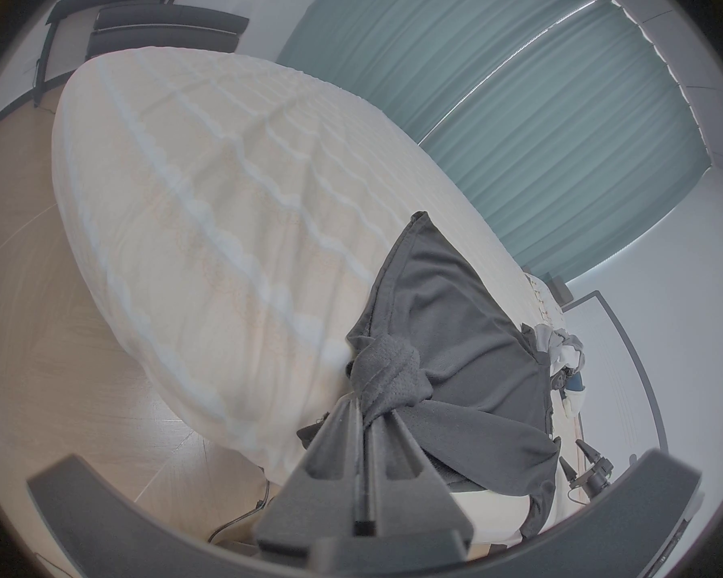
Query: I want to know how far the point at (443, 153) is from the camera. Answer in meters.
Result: About 1.298 meters.
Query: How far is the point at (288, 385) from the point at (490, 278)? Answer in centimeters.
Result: Approximately 57.1 centimeters.
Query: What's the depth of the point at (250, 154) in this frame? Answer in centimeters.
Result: I'd estimate 17.5 centimeters.
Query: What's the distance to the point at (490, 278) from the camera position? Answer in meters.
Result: The depth is 0.516 meters.
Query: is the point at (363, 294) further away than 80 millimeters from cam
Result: Yep.
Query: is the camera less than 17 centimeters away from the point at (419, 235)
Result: Nope.
